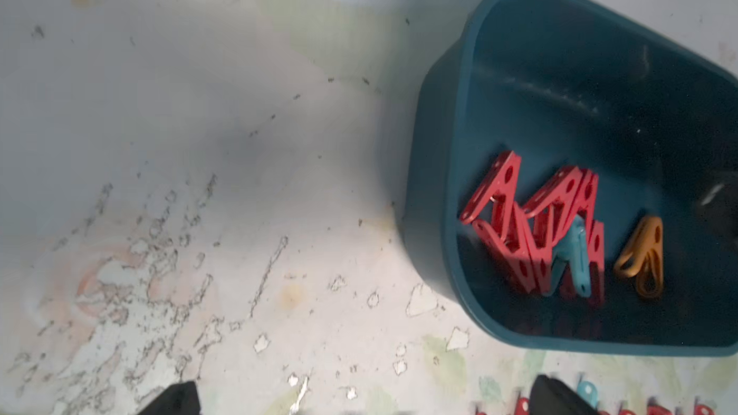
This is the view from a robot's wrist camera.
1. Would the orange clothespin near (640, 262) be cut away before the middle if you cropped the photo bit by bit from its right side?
Yes.
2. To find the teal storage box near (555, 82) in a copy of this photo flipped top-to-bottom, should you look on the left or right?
Right.
